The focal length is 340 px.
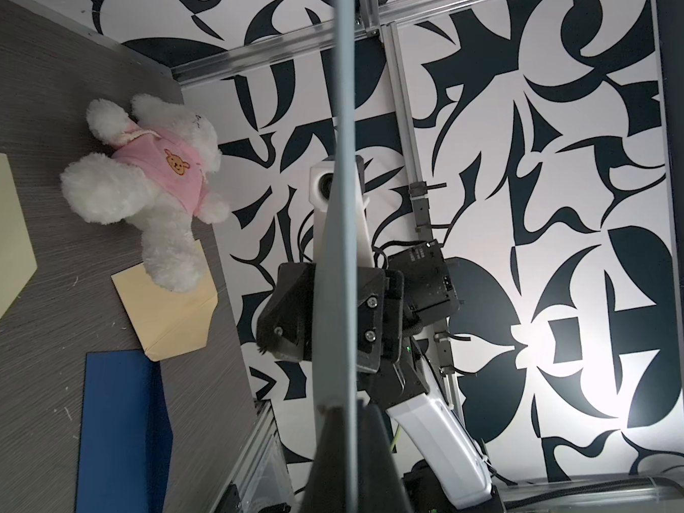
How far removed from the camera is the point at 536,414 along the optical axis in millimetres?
791

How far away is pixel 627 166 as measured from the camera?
26.25 inches

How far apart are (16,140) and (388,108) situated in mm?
593

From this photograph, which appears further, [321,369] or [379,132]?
[379,132]

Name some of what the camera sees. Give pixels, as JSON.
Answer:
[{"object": "envelope", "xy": [337, 205]}]

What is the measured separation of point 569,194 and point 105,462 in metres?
0.873

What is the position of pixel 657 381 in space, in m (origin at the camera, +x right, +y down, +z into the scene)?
(0.682, 0.252, 0.739)

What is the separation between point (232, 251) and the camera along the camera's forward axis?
810 millimetres

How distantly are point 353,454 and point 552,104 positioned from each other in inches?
31.43

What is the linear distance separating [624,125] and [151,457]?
3.195 ft

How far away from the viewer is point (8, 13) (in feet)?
1.226

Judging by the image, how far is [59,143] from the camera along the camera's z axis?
0.411m

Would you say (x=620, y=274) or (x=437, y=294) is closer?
(x=437, y=294)

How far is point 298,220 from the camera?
30.56 inches

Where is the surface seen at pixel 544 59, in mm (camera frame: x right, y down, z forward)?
(404, -370, 651)

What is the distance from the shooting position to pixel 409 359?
0.357 metres

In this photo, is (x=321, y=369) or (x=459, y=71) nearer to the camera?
(x=321, y=369)

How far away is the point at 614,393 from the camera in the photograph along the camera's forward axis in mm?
757
